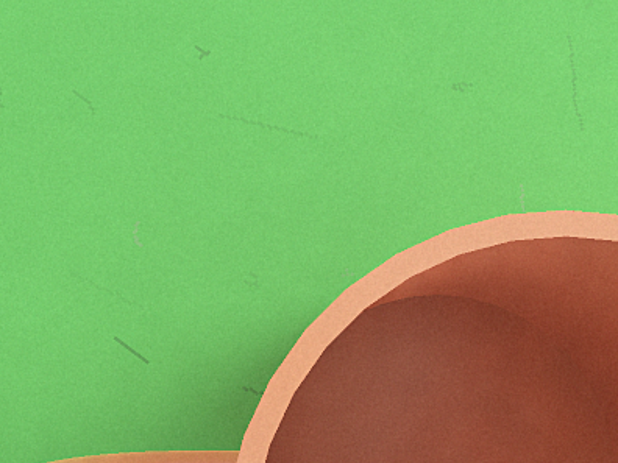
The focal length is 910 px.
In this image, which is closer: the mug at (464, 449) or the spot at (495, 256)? spot at (495, 256)
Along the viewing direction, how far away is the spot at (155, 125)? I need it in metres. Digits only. 0.196
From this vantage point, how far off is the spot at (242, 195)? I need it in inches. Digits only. 7.7
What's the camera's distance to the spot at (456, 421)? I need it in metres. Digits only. 0.185
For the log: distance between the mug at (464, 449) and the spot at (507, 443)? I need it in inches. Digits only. 0.4
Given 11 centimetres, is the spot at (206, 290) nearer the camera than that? no
